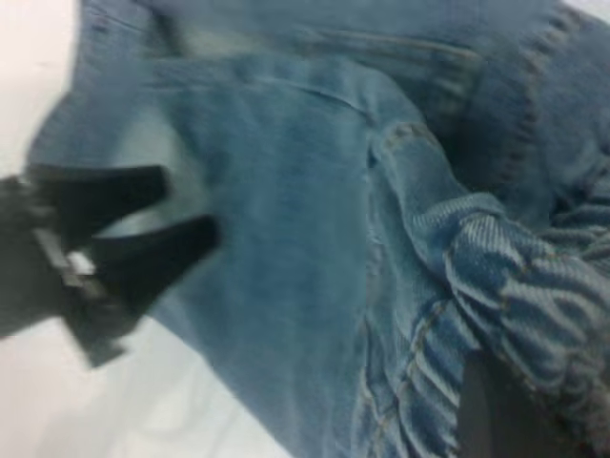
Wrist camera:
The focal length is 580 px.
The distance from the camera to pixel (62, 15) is 20.3 inches.
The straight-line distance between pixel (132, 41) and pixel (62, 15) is 5.4 inches.
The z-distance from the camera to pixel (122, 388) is 17.5 inches.
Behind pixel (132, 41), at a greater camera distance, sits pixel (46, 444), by 4.3 inches.
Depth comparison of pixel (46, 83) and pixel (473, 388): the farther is pixel (46, 83).
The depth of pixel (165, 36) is 16.2 inches.
